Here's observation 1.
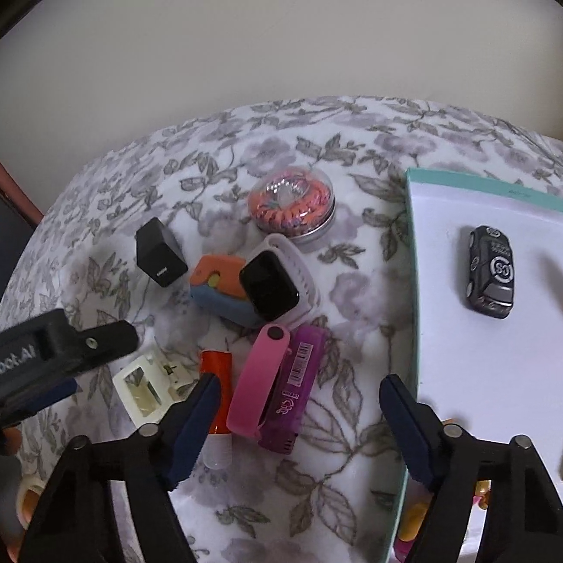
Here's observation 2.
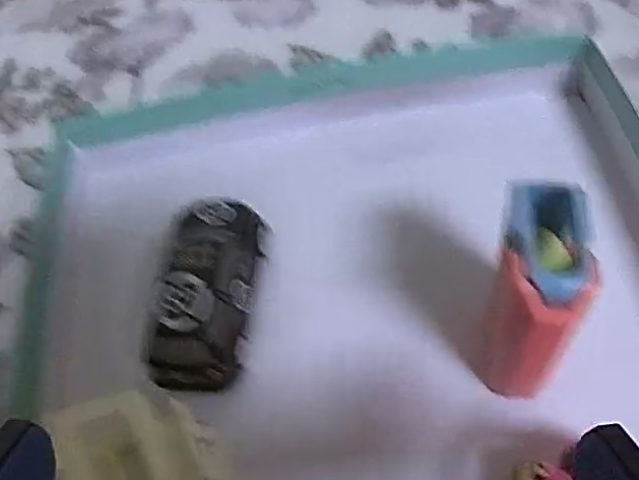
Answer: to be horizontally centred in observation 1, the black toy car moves left.
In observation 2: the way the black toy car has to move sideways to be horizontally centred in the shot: right.
